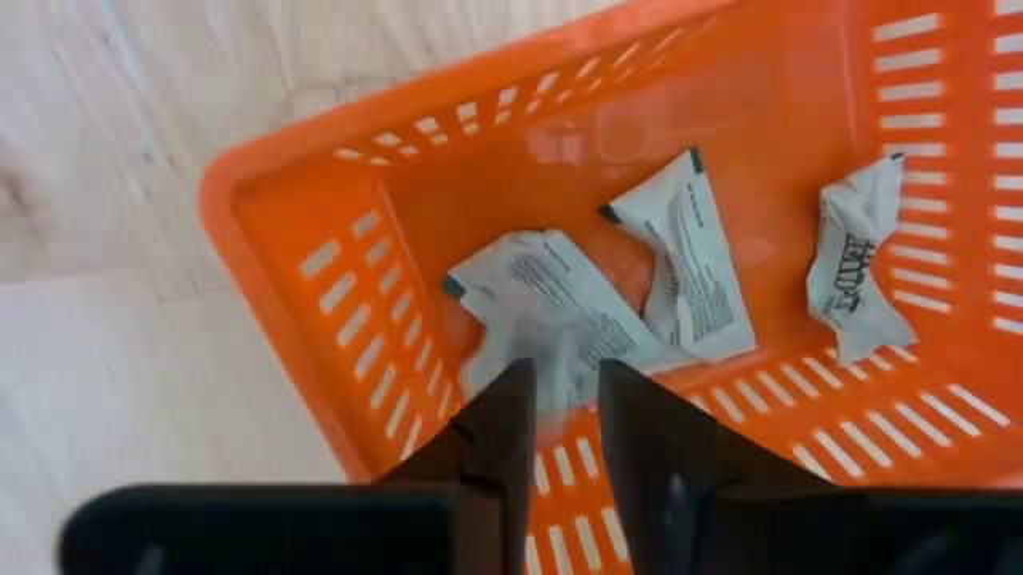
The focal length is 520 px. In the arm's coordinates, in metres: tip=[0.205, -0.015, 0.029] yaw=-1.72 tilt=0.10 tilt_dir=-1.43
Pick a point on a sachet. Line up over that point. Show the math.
Sachet: pixel (545, 307)
Where the gripper would land: (542, 320)
Error right in the picture ~ 0.000 m
Error up in the picture ~ 0.004 m
Picture right, in the arm's axes = (cos(yaw), sin(yaw)) = (cos(-1.72), sin(-1.72)) = (-0.149, -0.989)
Picture up, in the arm's axes = (-sin(yaw), cos(yaw)) = (0.989, -0.149)
Move = error right * picture right + error up * picture up = 0.000 * (-0.149, -0.989) + 0.004 * (0.989, -0.149) = (0.004, -0.001) m
Target = tip + move = (0.205, -0.015) + (0.004, -0.001) = (0.209, -0.016) m
Distance to move = sqrt(0.004**2 + (-0.001)**2) = 0.004 m
Lined up already (within 0.02 m)? 0.004 < 0.02, so yes
